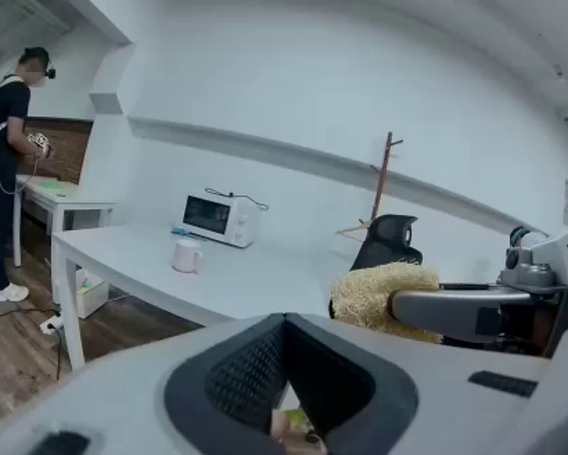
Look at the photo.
Now find how far the surface at <173, 233> is from the cup at <184, 255>.
=> ~0.50 m
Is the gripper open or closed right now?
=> It looks closed around a straw-coloured object.
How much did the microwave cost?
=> Can't tell from the photo.
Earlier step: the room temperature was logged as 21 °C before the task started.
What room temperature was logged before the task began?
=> The logged room temperature was 21 °C.
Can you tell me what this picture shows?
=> A robot gripper holds a rough, straw-coloured object above a white table with a dark open container, while another table and a person stand in the background.
How far off is the surface at <182, 46> from whoever took this picture?
=> ~1.32 m
Which is nearest the camera out of the surface at <444, 57> and the cup at <184, 255>?
=> the cup at <184, 255>
How far into the scene is the surface at <173, 233>, counting from the camera?
=> ~1.05 m
